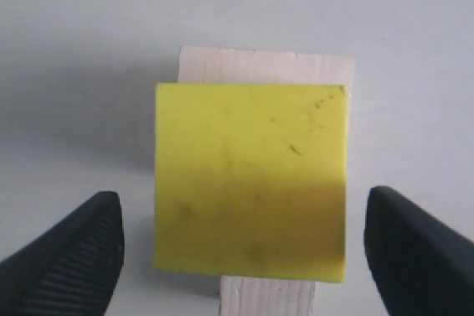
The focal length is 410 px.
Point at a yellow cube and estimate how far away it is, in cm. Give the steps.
Location: (250, 170)
Edge pixels: (249, 275), (252, 84)
Size in pixels = √((252 − 249)² + (275 − 84)²) = 191 px
Physical size ≈ 5.7 cm
Distance = focal length × physical size ÷ size in pixels = 410 × 5.7 ÷ 191 = 12.2 cm
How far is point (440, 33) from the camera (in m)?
0.251
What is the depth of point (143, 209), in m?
0.273
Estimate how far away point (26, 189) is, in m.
0.283
